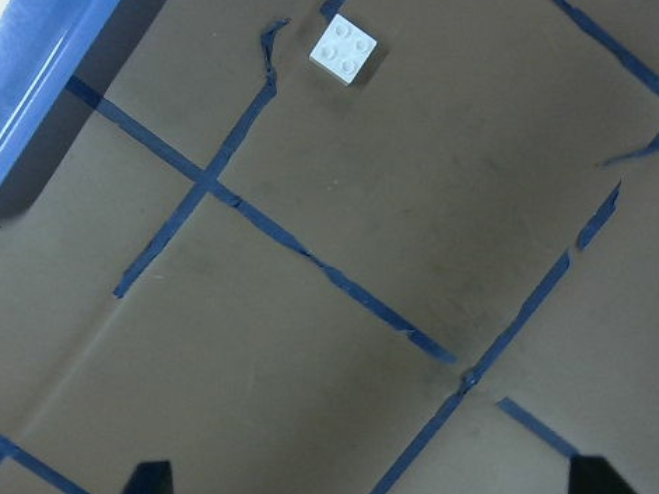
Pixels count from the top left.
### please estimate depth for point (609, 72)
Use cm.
About 44.4 cm

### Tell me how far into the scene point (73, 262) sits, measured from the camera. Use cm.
About 44.2 cm

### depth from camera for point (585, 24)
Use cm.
About 43.8 cm

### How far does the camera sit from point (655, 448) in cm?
About 48.9 cm

